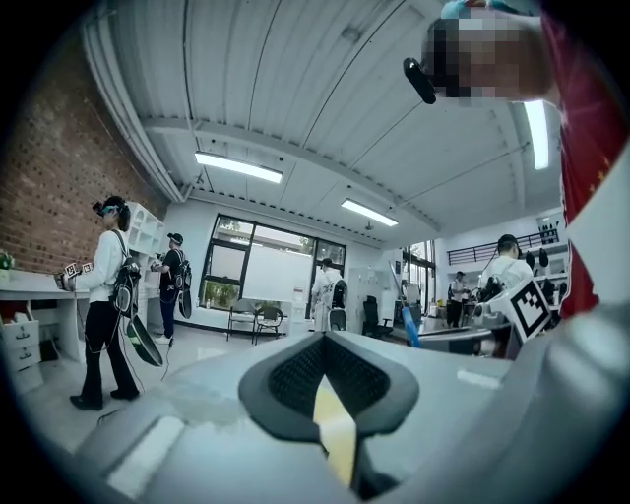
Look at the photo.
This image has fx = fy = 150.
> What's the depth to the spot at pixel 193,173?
about 213.7 cm
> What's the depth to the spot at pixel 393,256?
about 484.7 cm
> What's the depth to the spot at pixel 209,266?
about 291.7 cm
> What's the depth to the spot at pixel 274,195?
about 283.6 cm
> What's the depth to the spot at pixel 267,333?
about 286.3 cm
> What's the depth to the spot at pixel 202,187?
about 260.7 cm
